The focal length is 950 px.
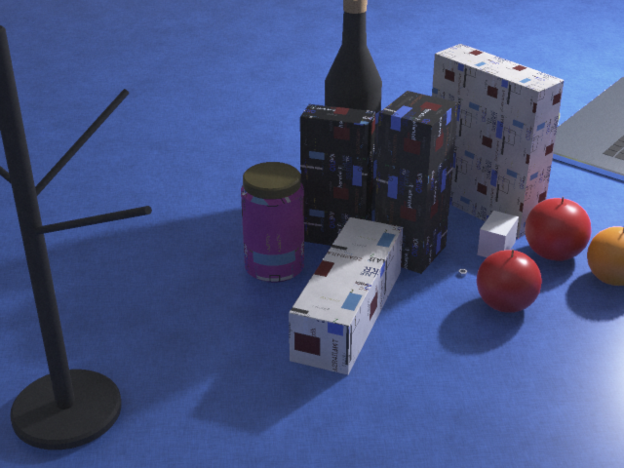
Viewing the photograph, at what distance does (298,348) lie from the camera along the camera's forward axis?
1.043 m

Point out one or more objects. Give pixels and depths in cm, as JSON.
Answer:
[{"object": "block", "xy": [497, 233], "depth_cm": 120.6}]

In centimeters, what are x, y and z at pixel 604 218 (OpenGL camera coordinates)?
(40.5, 2.1, -131.0)

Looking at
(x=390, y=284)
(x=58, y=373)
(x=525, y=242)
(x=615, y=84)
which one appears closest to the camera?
(x=58, y=373)

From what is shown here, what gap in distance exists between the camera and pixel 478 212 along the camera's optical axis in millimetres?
1307

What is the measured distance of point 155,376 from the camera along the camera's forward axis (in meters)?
1.038

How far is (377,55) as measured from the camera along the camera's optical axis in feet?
5.952

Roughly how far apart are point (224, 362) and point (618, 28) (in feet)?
4.140

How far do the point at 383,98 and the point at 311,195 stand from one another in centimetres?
47.9

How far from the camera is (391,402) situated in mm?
1002

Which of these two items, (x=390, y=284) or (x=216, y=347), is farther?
(x=390, y=284)

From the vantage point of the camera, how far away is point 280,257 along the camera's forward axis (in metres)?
1.160

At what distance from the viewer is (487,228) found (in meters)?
1.216

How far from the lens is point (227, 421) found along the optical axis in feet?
3.211

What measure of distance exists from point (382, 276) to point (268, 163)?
0.658 feet

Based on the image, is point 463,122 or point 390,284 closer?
point 390,284

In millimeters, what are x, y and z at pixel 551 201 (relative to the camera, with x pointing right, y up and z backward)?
(305, 42, -1205)

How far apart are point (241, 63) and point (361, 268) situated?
80.2cm
